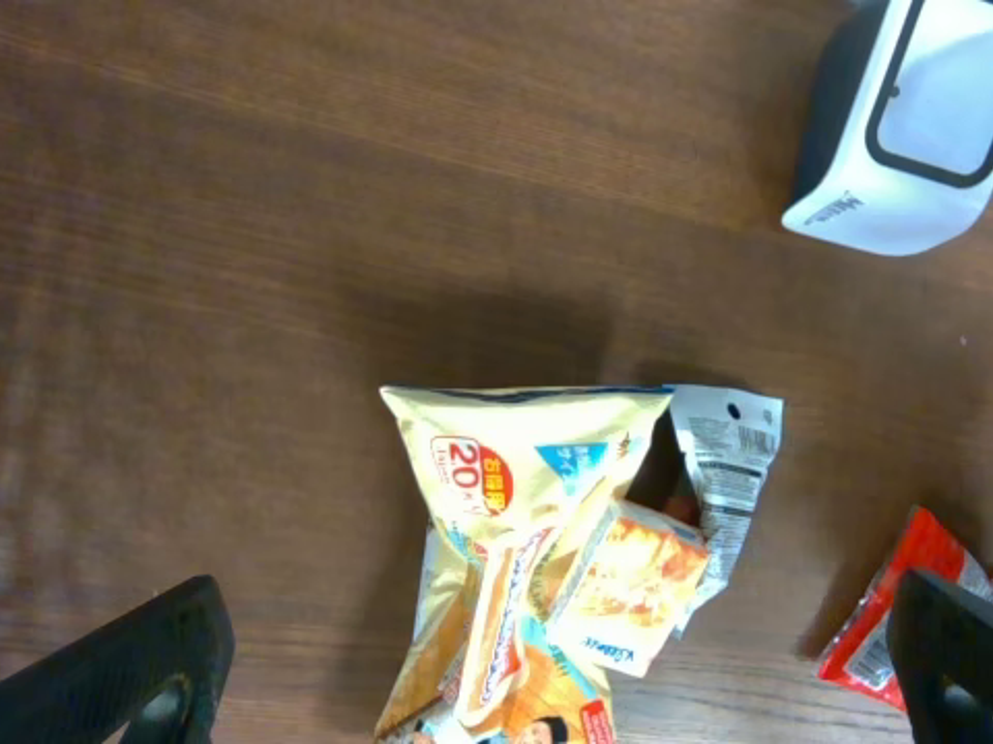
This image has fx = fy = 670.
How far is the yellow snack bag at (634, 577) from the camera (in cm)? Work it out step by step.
Real size ≈ 7.9 cm
Endpoints: (592, 662), (665, 516)
Apparent size = √((665 - 592)² + (662 - 516)²) = 163 px
Depth = focal length × real size / apparent size = 670 × 7.9 / 163 = 32.5 cm
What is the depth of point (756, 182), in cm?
37.9
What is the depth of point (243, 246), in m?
0.32
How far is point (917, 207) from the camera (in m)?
0.34
